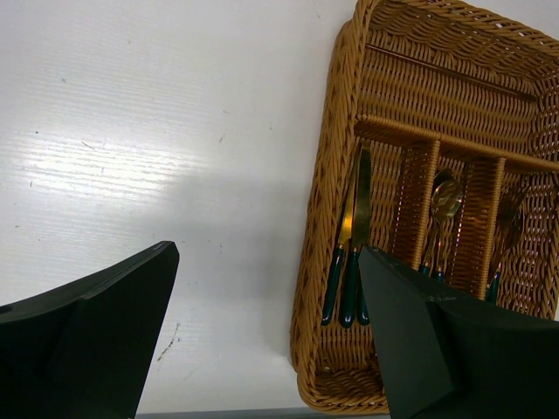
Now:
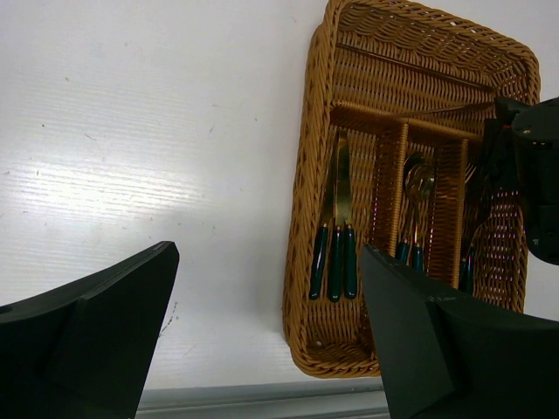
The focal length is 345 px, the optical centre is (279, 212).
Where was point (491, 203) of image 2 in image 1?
[522, 225]
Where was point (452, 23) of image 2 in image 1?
[498, 24]
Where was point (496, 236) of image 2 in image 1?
[525, 261]
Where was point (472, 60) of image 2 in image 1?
[514, 66]
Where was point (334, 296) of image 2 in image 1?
[347, 319]
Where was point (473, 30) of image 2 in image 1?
[521, 34]
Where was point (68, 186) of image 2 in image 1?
[64, 199]
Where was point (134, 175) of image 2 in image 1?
[136, 187]
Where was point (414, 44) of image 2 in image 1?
[451, 47]
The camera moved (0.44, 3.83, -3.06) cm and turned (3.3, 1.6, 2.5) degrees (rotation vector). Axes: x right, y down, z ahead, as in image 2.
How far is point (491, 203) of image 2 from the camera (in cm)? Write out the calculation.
Match in image 1: (522, 225)
Lens distortion: small
With the camera's turn undone = (522, 225) rotated by (-3.3, -1.6, -2.5) degrees = (509, 234)
Disparity in y = 234 − 203 = 31 px
Pixels from centre = 234 − 212 = 22 px
Depth = (focal length × move down − pixels from centre × move ahead) / disparity = (345 × 3.83 − 22 × (-3.06)) / 31 = (1321.35 − (-67.32)) / 31 = 1388.67 / 31 = 44.8 cm
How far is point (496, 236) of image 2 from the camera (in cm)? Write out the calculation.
Match in image 1: (525, 261)
Lens distortion: small
With the camera's turn undone = (525, 261) rotated by (-3.3, -1.6, -2.5) degrees = (515, 270)
Disparity in y = 270 − 236 = 34 px
Pixels from centre = 270 − 212 = 58 px
Depth = (focal length × move down − pixels from centre × move ahead) / disparity = (345 × 3.83 − 58 × (-3.06)) / 34 = (1321.35 − (-177.48)) / 34 = 1498.83 / 34 = 44.1 cm
